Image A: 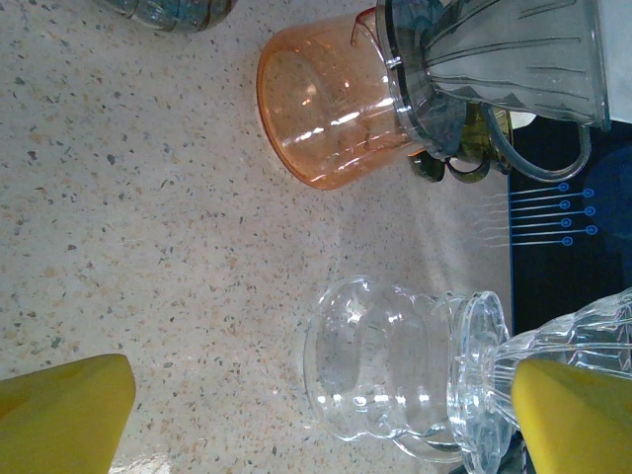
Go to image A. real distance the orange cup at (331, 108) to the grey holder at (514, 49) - 8.8 cm.
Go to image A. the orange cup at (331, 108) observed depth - 20.3 cm.
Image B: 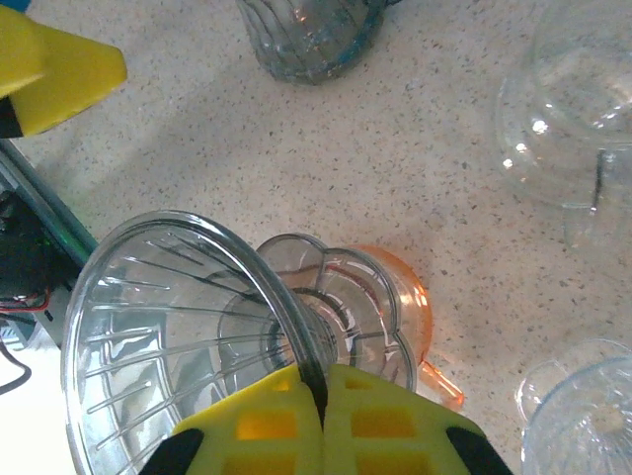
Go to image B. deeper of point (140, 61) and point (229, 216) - Point (140, 61).
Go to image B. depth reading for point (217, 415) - 6.7 cm.
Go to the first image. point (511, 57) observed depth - 15.5 cm.
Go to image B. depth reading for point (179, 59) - 36.5 cm.
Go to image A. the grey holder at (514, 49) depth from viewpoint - 15.2 cm.
